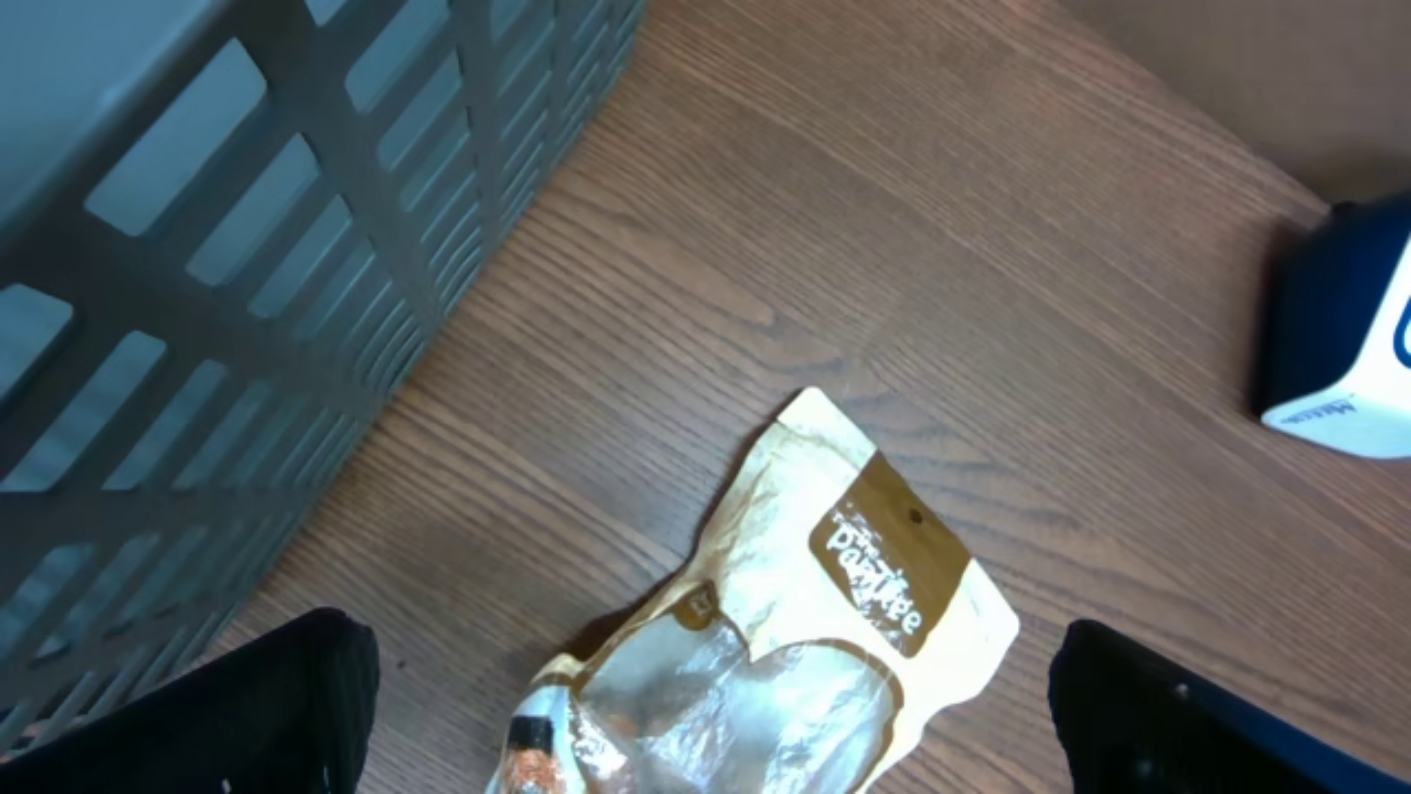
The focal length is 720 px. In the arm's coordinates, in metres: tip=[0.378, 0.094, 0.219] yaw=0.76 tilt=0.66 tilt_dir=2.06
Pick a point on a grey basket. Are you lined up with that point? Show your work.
Grey basket: at (276, 173)
Spot straight below the gripper: (600, 564)
Offset right in the picture: about -0.065 m
Offset up in the picture: about 0.070 m
Picture right, in the arm's axes = (cos(yaw), sin(yaw)) = (cos(0.76), sin(0.76)) = (0.725, 0.689)
Picture up, in the arm's axes = (-sin(yaw), cos(yaw)) = (-0.689, 0.725)
Move = offset right * picture right + offset up * picture up = -0.065 * (0.725, 0.689) + 0.070 * (-0.689, 0.725) = (-0.095, 0.006) m
Goal = tip + move = (0.378, 0.094) + (-0.095, 0.006) = (0.283, 0.100) m
Distance to move = sqrt((-0.095)^2 + 0.006^2) = 0.095 m
Lined up (within 0.02 m)? 0.095 >= 0.02, so no
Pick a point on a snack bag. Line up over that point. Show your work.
Snack bag: at (830, 625)
Spot straight below the gripper: (600, 564)
Offset right in the picture: about 0.093 m
Offset up in the picture: about -0.022 m
Picture right, in the arm's axes = (cos(yaw), sin(yaw)) = (cos(0.76), sin(0.76)) = (0.725, 0.689)
Picture up, in the arm's axes = (-sin(yaw), cos(yaw)) = (-0.689, 0.725)
Move = offset right * picture right + offset up * picture up = 0.093 * (0.725, 0.689) + (-0.022) * (-0.689, 0.725) = (0.083, 0.048) m
Goal = tip + move = (0.378, 0.094) + (0.083, 0.048) = (0.461, 0.142) m
Distance to move = sqrt(0.083^2 + 0.048^2) = 0.096 m
Lined up before the move (within 0.02 m)? 0.096 >= 0.02, so no
